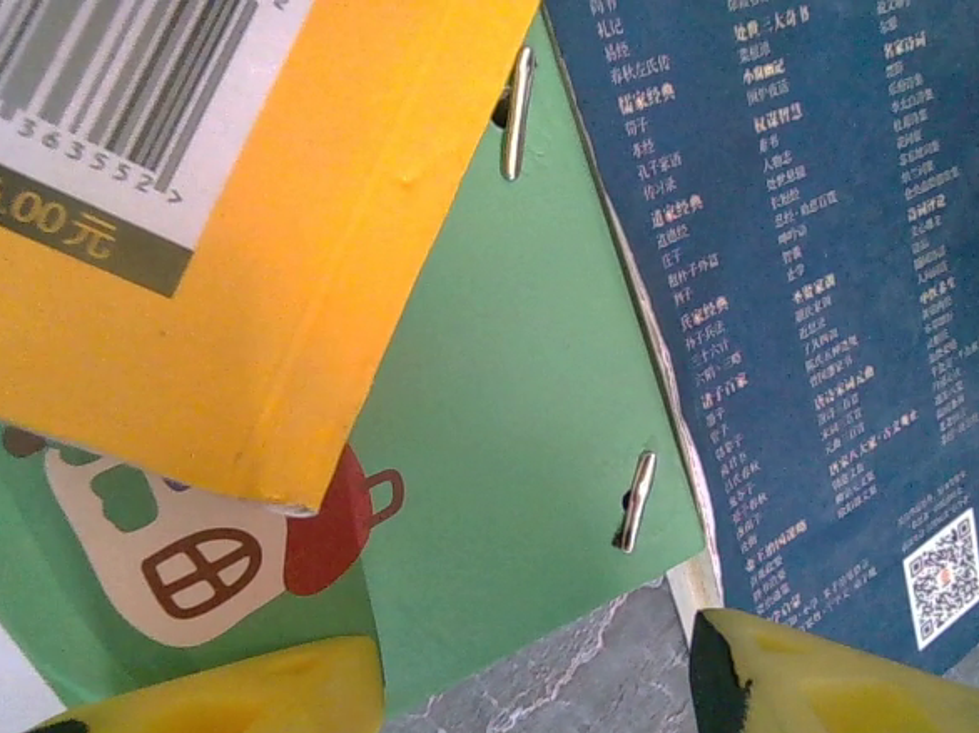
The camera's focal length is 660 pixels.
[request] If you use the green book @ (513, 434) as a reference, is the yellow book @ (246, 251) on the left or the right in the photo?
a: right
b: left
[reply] b
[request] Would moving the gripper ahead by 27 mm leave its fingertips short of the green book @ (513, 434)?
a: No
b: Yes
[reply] a
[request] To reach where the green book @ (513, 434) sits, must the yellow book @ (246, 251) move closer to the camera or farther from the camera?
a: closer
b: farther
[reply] b
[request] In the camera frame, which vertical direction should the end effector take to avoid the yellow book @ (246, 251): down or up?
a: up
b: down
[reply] b
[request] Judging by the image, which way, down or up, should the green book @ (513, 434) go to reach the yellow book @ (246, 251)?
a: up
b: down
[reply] a
